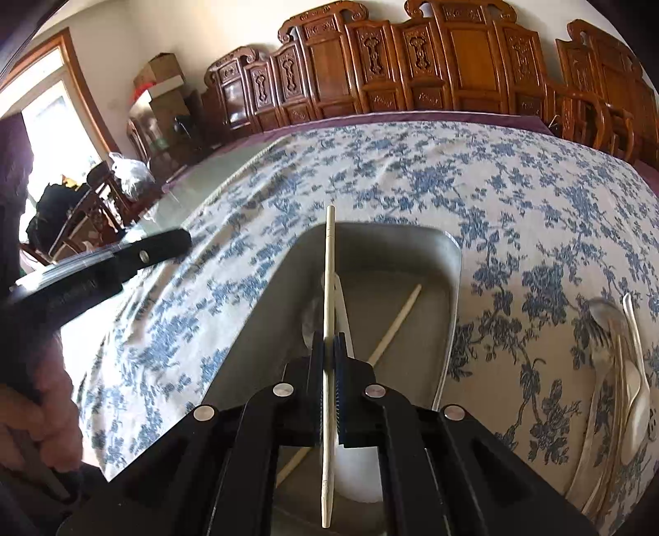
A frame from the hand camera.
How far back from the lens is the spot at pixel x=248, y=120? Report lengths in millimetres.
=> 1357
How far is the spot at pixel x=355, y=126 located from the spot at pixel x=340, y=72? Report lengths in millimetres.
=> 776
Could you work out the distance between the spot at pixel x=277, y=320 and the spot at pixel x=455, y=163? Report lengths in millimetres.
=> 328
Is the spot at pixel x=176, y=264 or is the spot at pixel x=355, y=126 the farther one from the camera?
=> spot at pixel x=355, y=126
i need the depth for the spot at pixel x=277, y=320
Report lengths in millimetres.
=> 183
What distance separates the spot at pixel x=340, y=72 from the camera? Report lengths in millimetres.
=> 955
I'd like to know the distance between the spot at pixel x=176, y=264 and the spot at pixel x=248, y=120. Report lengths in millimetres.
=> 1455
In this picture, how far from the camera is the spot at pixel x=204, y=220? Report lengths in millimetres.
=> 413
